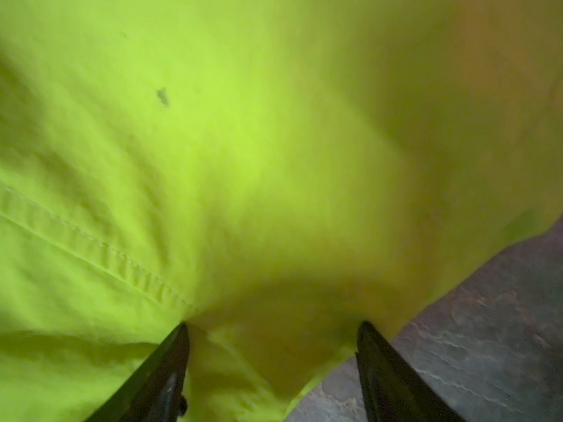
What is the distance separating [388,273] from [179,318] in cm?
8.8

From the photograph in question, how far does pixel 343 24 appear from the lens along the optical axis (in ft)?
0.281

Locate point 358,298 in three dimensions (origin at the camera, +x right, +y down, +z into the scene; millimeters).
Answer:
(33, 35, 104)

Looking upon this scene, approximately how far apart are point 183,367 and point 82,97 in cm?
9.6

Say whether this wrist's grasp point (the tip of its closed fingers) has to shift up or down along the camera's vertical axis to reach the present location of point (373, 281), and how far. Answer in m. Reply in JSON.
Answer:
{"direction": "up", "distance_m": 0.021}

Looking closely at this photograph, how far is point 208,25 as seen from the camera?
0.076m

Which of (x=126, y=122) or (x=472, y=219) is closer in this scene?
(x=126, y=122)

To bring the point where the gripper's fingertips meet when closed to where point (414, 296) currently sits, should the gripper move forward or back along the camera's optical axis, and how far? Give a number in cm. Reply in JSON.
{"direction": "forward", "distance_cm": 1.9}

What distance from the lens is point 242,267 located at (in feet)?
0.304

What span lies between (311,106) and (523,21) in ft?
0.308

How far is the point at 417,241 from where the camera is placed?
10.6cm

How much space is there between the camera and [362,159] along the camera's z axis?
0.095m

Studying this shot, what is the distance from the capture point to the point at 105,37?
0.234 ft

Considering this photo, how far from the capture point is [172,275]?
8.8 centimetres

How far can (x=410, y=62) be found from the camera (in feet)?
0.310

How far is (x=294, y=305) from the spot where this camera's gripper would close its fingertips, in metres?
0.017

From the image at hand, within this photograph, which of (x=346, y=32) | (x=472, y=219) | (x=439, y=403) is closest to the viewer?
(x=439, y=403)

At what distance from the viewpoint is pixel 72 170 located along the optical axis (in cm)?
7.5

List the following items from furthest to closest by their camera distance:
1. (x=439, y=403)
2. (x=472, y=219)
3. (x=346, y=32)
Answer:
(x=472, y=219), (x=346, y=32), (x=439, y=403)

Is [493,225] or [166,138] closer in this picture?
[166,138]

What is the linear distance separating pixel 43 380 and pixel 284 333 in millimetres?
91

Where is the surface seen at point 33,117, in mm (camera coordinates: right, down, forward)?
(-78, -28, 70)

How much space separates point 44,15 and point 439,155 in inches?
5.83

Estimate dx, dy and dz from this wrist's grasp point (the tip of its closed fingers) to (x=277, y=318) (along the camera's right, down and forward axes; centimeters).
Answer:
(0.4, -0.7, 0.4)

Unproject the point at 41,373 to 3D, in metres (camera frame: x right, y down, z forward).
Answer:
(-0.088, 0.056, 0.084)

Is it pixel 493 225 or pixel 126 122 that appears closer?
pixel 126 122

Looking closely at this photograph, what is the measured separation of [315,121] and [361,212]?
3.8 cm
